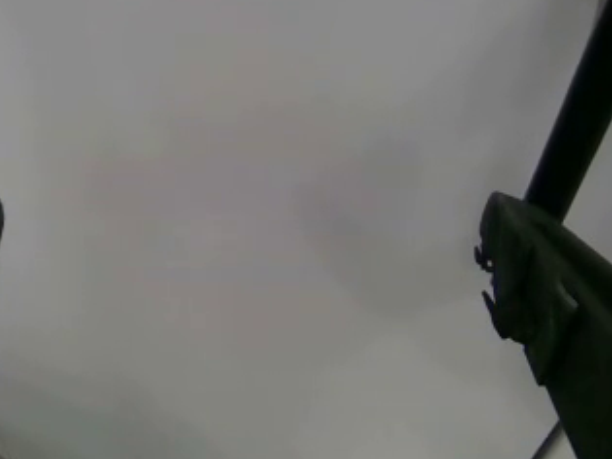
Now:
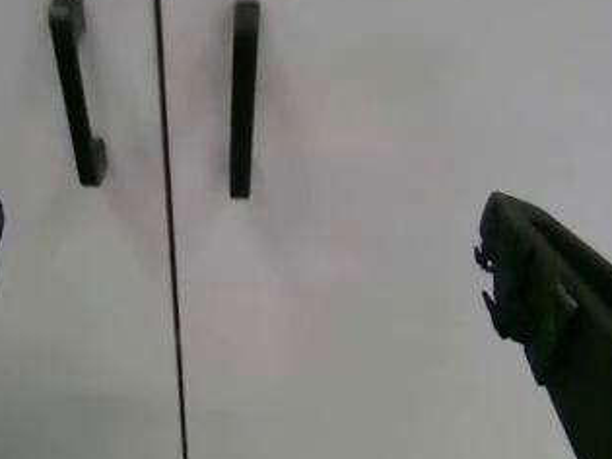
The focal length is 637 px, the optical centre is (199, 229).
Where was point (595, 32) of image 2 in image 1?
out of view
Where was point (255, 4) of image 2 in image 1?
out of view
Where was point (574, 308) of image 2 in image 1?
on the gripper
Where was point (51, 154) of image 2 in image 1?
hidden
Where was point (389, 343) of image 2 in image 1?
out of view
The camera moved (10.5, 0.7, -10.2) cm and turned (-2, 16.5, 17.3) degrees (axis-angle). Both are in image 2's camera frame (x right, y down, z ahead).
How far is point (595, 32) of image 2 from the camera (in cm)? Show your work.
Same point in image 1: out of view, so can't triangulate
Estimated depth ≈ 24.4 cm
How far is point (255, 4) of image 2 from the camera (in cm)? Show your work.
Same point in image 1: out of view, so can't triangulate
Estimated depth ≈ 24.4 cm
